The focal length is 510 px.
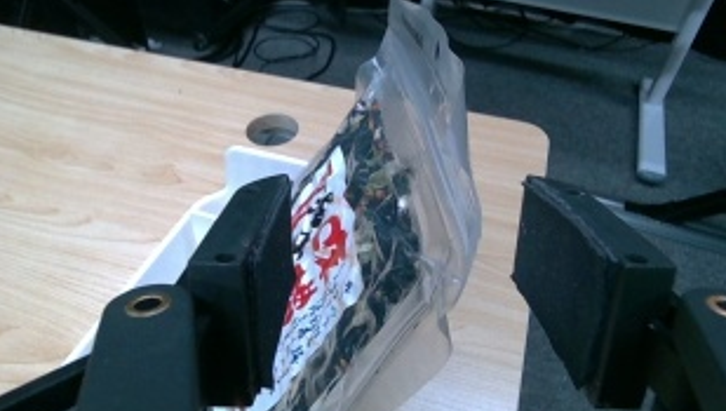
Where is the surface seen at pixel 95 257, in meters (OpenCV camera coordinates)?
(-0.199, 0.038, 0.377)

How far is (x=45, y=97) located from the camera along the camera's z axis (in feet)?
1.695

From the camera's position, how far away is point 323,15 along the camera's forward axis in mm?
1891

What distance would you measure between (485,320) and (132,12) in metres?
1.528

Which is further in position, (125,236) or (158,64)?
(158,64)

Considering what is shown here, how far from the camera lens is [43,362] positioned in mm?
320

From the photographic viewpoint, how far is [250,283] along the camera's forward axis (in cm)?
7.5

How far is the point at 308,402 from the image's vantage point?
0.549 ft

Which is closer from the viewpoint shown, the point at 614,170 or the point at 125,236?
the point at 125,236

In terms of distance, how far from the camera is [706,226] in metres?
1.182

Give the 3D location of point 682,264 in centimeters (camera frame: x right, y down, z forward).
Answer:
(70.4, 12.9, 112.4)

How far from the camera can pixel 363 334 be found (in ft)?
0.520

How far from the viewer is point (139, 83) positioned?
532 mm

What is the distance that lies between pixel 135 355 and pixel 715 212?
4.269 ft

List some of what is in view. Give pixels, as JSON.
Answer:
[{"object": "bag", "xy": [381, 151]}]

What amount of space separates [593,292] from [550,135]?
1.451 metres

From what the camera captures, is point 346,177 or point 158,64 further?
point 158,64

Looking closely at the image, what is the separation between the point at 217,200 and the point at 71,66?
0.347 metres
